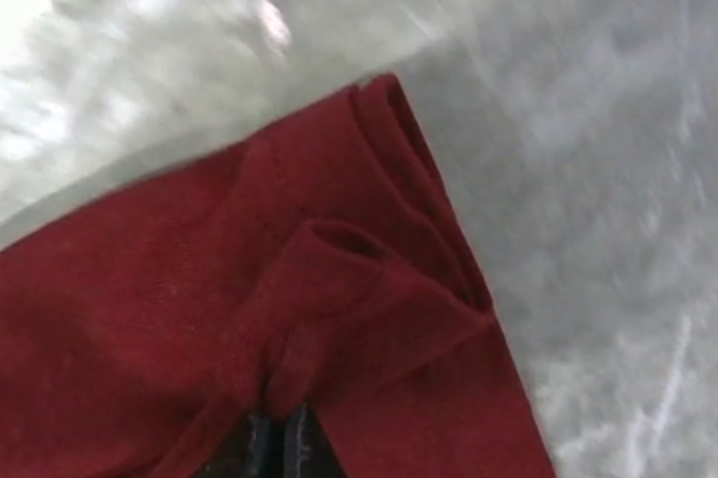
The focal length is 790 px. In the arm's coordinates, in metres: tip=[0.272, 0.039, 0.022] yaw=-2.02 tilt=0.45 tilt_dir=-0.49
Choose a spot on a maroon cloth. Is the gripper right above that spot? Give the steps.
Maroon cloth: pixel (9, 415)
Spot straight below the gripper: (281, 393)
Error right in the picture ≈ -0.055 m
Error up in the picture ≈ -0.002 m
Picture right, in the arm's axes = (cos(yaw), sin(yaw)) = (cos(-2.02), sin(-2.02)) = (-0.434, -0.901)
Picture up, in the arm's axes = (-sin(yaw), cos(yaw)) = (0.901, -0.434)
Move = error right × picture right + error up × picture up = -0.055 × (-0.434, -0.901) + (-0.002) × (0.901, -0.434) = (0.022, 0.050) m
Goal = tip + move = (0.272, 0.039) + (0.022, 0.050) = (0.294, 0.089) m
Length of the move = √(0.022² + 0.050²) = 0.055 m
Lined up (within 0.02 m)? 0.055 ≥ 0.02, so no
